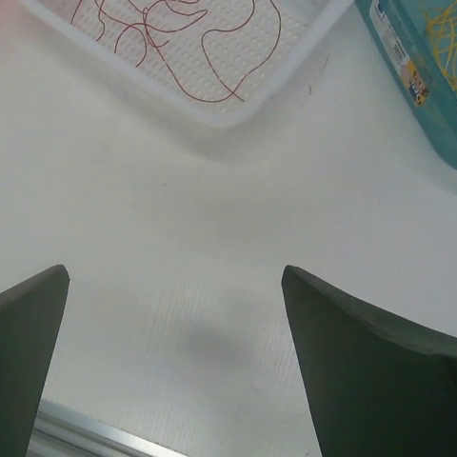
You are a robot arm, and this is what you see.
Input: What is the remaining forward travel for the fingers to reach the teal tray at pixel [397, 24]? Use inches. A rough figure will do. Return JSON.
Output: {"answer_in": 12}
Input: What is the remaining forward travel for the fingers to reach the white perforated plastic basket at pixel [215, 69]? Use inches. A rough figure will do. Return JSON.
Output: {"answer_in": 14}
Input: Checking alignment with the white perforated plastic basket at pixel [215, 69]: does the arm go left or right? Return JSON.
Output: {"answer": "right"}
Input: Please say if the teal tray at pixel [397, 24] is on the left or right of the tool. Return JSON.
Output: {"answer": "right"}
